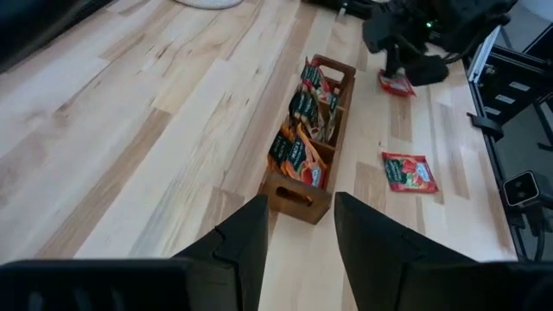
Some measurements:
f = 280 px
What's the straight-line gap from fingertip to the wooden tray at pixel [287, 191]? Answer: 0.205 m
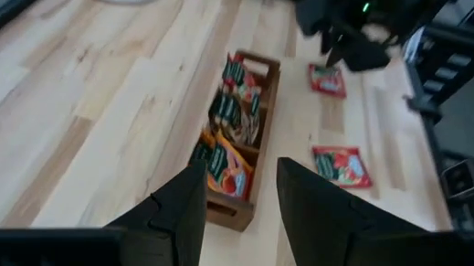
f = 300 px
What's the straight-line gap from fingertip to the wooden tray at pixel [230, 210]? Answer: 0.224 m
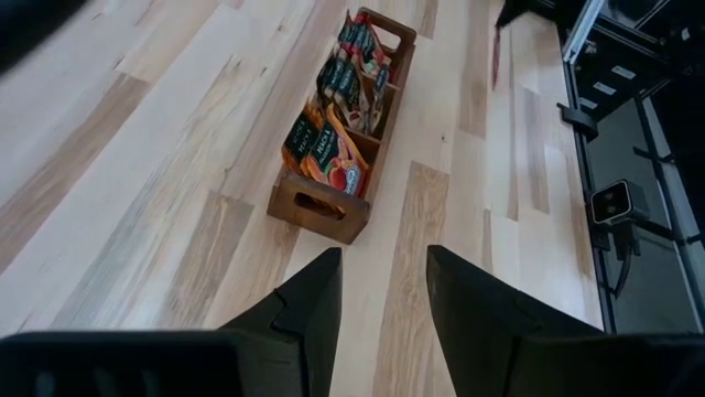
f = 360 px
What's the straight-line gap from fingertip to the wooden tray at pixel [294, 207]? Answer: 0.187 m
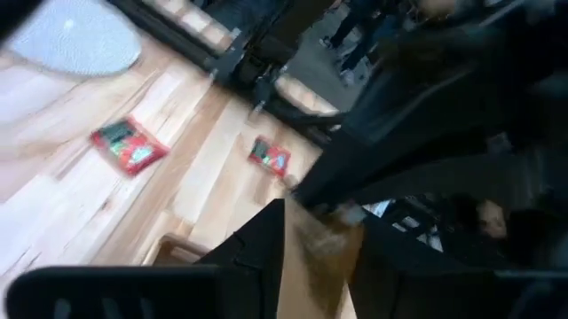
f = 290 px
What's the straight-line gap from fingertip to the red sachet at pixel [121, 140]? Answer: 0.357 m
